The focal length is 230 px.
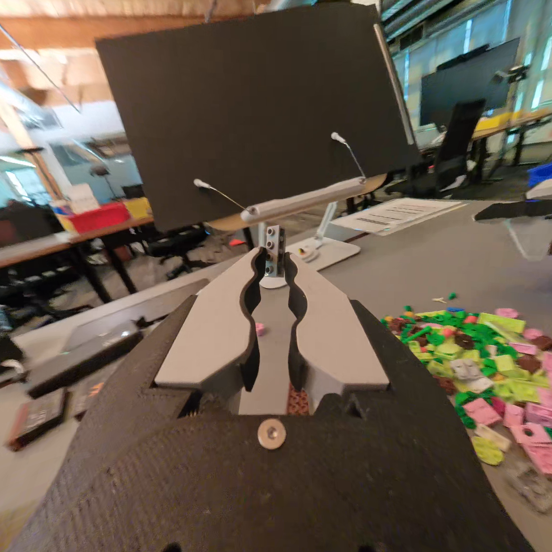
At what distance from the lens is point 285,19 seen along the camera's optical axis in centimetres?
36.7

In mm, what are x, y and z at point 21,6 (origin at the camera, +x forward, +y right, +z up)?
(3123, -3433, 3631)

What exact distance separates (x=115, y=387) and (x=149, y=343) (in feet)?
0.050

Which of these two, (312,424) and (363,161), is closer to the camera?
(312,424)

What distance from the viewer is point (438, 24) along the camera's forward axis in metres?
4.883

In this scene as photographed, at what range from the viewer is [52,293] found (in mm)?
1539

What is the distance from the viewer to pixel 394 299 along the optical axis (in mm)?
317

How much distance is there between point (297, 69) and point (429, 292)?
15.69 inches

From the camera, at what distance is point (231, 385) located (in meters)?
0.068

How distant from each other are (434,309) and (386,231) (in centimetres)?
29.9

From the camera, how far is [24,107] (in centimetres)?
396.4

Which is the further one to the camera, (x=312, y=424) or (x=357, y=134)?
(x=357, y=134)

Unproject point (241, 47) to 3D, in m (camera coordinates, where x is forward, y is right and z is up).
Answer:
(0.353, -0.053, 0.348)

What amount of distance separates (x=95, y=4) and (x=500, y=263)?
577.3 centimetres

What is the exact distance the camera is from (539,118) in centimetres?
292.1

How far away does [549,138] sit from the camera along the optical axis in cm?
419.6

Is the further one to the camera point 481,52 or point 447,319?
point 481,52
